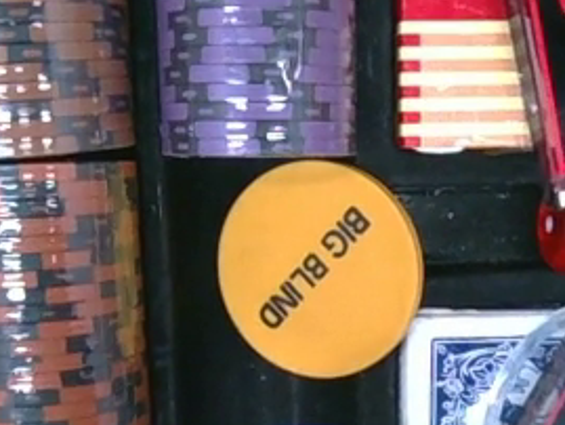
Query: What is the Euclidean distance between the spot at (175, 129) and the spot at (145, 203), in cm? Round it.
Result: 2 cm
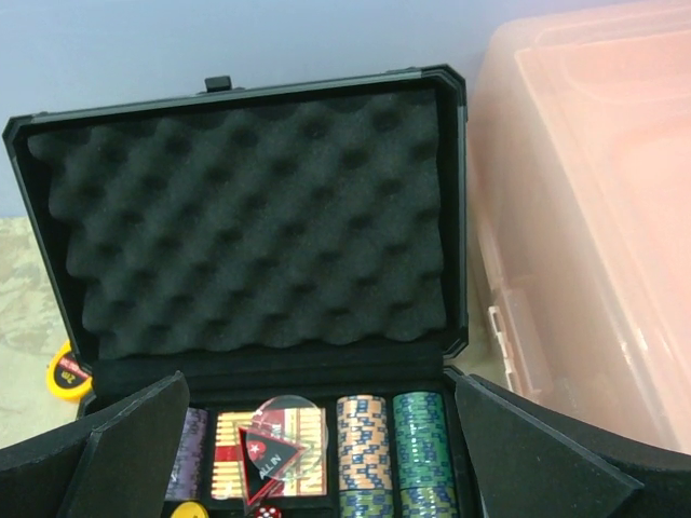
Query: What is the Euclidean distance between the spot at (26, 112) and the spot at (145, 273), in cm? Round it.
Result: 21 cm
